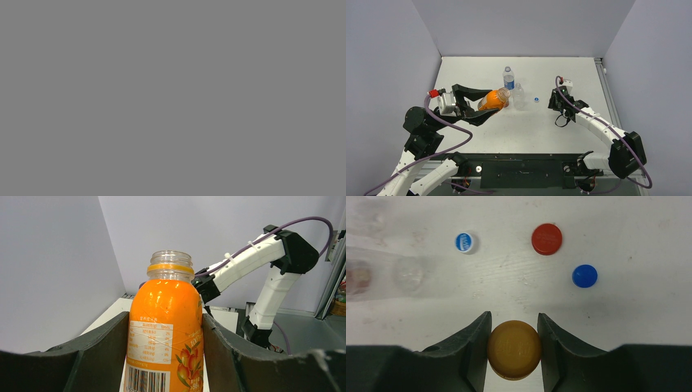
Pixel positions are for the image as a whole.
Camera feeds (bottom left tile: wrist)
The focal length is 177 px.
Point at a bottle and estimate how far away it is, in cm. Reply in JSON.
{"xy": [169, 294], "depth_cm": 12.1}
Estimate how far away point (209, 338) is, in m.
0.114
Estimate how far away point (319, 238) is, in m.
0.639
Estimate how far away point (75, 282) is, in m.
0.808
